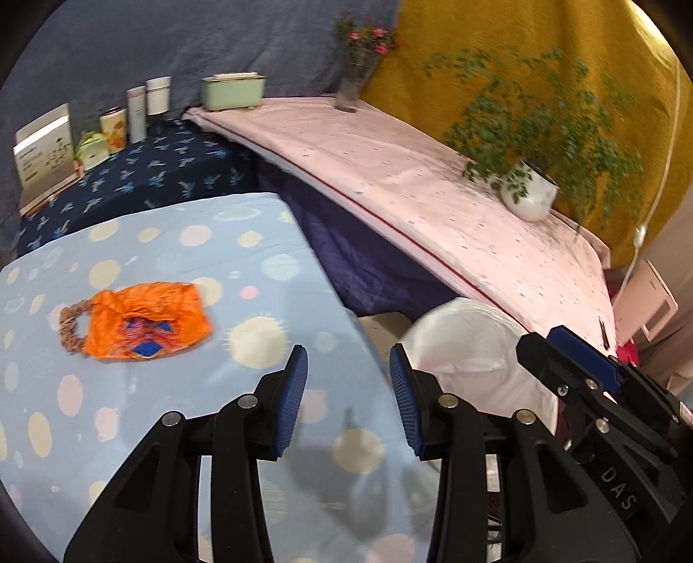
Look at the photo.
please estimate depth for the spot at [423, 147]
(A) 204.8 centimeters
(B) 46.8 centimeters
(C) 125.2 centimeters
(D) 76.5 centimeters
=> (D) 76.5 centimeters
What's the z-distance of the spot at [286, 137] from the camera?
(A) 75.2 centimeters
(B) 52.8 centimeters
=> (B) 52.8 centimeters
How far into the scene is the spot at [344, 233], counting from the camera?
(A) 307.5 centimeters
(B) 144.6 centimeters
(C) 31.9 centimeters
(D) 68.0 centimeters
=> (D) 68.0 centimeters
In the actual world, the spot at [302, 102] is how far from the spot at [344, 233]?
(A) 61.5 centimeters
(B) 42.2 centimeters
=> (A) 61.5 centimeters
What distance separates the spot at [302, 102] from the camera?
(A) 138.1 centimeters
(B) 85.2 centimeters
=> (B) 85.2 centimeters
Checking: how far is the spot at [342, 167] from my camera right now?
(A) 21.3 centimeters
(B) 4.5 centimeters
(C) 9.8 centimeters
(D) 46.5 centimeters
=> (D) 46.5 centimeters
